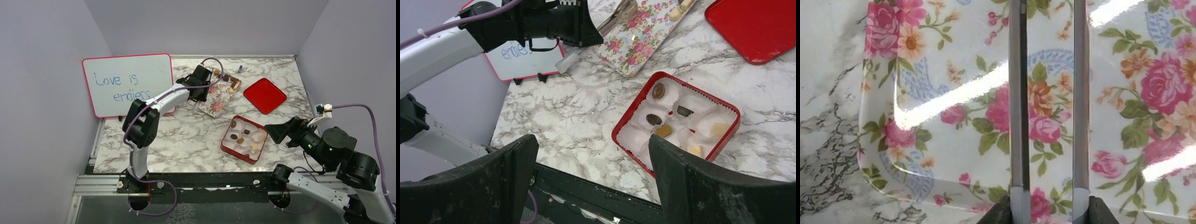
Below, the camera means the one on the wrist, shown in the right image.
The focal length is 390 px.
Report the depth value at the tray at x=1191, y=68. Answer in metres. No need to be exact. 0.21 m
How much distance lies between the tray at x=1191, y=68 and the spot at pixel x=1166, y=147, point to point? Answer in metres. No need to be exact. 0.05 m
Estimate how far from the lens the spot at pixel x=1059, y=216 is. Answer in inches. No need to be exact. 9 in
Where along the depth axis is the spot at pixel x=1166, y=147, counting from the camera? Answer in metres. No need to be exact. 0.21 m
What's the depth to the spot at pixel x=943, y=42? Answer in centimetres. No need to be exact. 22 cm
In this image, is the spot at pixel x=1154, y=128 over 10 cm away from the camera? yes
